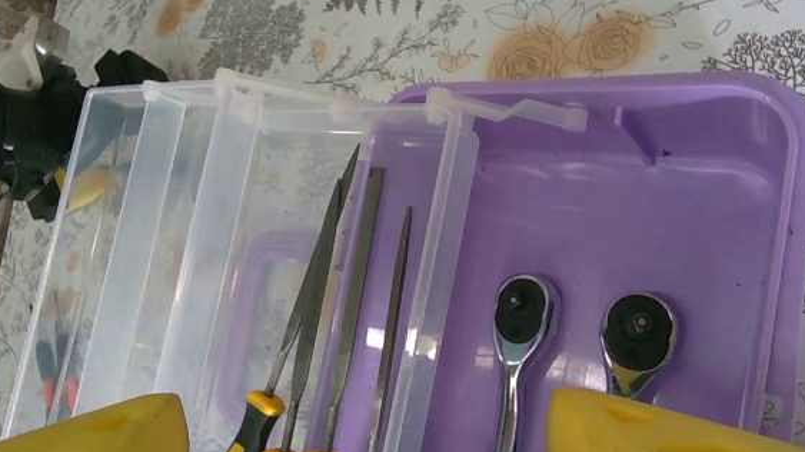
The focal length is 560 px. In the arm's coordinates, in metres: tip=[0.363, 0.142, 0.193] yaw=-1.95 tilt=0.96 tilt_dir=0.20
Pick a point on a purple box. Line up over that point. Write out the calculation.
Purple box: pixel (699, 163)
Going straight down, the gripper lands at: (628, 395)
Gap right in the image ~ 0.042 m
Gap up in the image ~ 0.089 m
Image right, in the arm's axes = (cos(yaw), sin(yaw)) = (cos(-1.95), sin(-1.95)) = (-0.370, -0.929)
Image up, in the arm's axes = (-sin(yaw), cos(yaw)) = (0.929, -0.370)
Move = gap right * image right + gap up * image up = 0.042 * (-0.370, -0.929) + 0.089 * (0.929, -0.370) = (0.067, -0.072) m
Goal = tip + move = (0.363, 0.142) + (0.067, -0.072) = (0.430, 0.070) m
Length of the move = sqrt(0.067**2 + (-0.072)**2) = 0.098 m
Lined up to begin with (within 0.02 m)? 0.098 >= 0.02, so no
